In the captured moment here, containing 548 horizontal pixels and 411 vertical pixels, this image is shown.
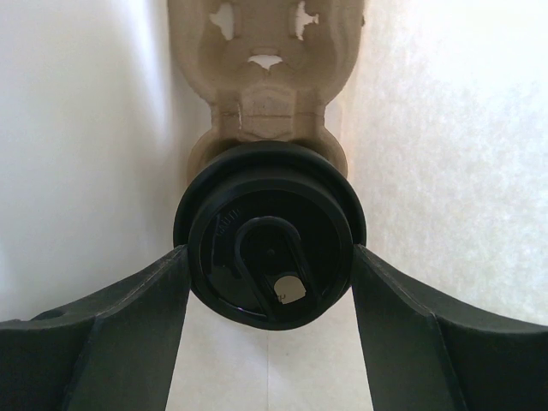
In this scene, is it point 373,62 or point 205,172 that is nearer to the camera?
point 205,172

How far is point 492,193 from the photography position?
0.174 meters

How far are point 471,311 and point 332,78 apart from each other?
0.113 metres

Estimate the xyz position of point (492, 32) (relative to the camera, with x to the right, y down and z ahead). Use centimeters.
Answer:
(10.1, -8.1, 15.4)

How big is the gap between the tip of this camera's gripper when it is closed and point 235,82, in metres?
0.078

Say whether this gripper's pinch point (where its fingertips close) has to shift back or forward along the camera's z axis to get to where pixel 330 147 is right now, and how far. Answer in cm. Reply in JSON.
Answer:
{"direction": "forward", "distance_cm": 2.0}

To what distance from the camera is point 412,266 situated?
212 millimetres

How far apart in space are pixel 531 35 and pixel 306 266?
0.140m

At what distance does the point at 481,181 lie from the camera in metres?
0.175

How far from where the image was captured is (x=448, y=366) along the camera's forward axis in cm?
6.4

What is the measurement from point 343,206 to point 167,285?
0.078 meters

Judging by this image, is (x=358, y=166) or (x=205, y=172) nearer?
(x=205, y=172)

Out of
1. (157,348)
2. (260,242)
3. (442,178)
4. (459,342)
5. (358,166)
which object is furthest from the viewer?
(358,166)

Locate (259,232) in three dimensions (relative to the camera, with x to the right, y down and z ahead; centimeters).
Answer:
(-0.6, 0.9, 13.7)

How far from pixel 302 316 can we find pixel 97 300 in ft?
0.289

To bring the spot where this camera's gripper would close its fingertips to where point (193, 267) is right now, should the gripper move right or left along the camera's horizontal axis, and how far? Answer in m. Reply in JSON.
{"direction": "left", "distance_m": 0.033}

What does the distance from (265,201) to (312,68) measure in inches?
2.64

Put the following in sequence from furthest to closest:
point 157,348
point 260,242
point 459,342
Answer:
point 260,242
point 157,348
point 459,342

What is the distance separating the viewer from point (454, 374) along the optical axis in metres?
0.063

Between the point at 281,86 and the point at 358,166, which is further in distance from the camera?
the point at 358,166

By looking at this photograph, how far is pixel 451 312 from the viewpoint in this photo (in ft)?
0.249

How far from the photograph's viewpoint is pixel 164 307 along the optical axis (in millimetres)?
108

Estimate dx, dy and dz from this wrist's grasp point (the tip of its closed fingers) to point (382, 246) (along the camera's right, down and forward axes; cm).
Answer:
(7.2, 0.5, 7.2)

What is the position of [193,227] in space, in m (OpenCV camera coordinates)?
(-0.033, 0.007, 0.135)

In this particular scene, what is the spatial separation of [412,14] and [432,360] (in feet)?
0.568

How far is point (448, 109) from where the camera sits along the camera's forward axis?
0.176 meters

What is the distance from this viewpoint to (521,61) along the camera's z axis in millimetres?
150
